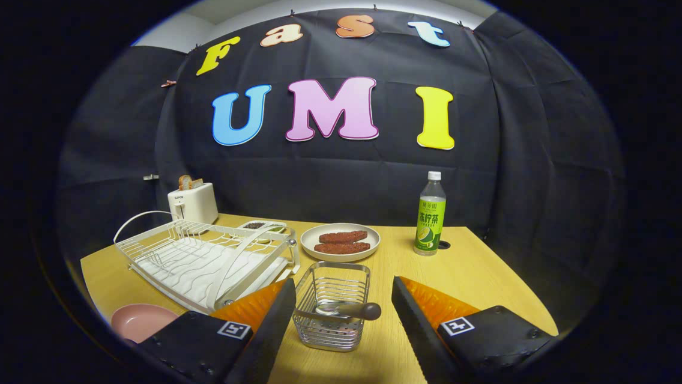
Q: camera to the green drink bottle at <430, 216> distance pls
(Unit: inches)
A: roughly 15.2 inches
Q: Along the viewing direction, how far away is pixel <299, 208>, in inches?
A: roughly 29.6 inches
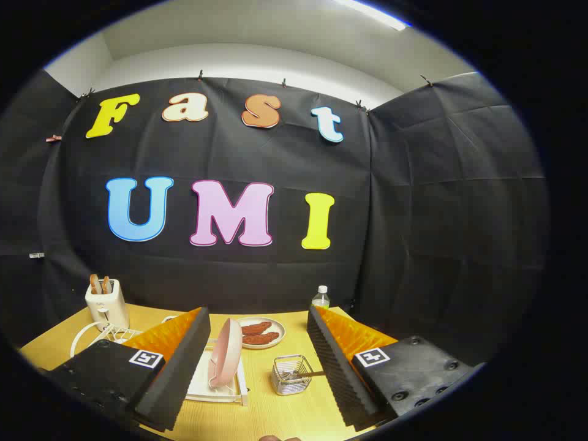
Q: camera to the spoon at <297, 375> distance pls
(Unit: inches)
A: roughly 13.5 inches
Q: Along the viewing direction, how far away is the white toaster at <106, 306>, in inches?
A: roughly 13.6 inches
